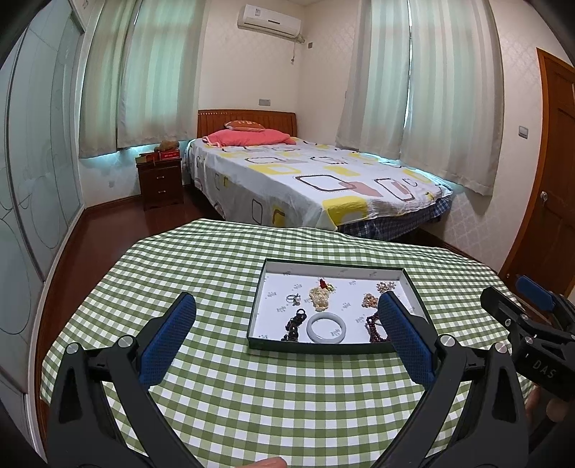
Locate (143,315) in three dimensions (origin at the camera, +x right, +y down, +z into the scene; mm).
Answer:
(-277, 158, 336)

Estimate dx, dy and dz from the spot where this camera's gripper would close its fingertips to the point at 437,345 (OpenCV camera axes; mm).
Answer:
(58, 9, -68)

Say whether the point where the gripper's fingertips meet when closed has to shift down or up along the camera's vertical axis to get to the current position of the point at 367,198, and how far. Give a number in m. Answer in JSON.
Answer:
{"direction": "up", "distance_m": 0.166}

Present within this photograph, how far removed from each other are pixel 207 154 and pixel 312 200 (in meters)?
1.272

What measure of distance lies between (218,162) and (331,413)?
1.512m

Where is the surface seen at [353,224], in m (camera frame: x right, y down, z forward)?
(0.244, -0.028, 0.805)

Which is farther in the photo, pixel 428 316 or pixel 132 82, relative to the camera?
pixel 132 82

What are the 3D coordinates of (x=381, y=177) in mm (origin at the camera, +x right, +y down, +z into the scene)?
(581, -338, 1261)

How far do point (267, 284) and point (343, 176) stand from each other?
2.745 ft

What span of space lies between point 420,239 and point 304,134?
6.624ft

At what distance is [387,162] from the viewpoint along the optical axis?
74.24 inches

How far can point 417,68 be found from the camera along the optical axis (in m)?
1.263

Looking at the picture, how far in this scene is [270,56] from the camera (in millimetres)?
2238

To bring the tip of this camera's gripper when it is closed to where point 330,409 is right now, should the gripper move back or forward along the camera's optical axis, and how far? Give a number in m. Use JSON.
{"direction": "forward", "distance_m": 0.097}

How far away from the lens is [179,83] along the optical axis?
1747 mm

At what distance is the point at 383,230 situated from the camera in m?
0.973

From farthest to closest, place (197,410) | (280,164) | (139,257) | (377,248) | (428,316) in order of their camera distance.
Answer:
(280,164), (377,248), (139,257), (428,316), (197,410)

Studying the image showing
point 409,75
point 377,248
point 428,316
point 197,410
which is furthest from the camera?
point 409,75

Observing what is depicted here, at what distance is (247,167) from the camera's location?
1.101 m

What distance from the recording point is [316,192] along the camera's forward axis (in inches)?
31.85

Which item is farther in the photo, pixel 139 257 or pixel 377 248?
pixel 377 248

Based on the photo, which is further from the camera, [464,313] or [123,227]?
[123,227]

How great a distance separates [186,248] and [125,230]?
58.26 inches

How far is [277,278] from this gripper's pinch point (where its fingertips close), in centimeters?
35.4

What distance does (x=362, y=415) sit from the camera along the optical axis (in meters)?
0.215

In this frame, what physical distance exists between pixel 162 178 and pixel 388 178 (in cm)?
195.6

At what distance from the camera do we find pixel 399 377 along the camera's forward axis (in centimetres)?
26.6
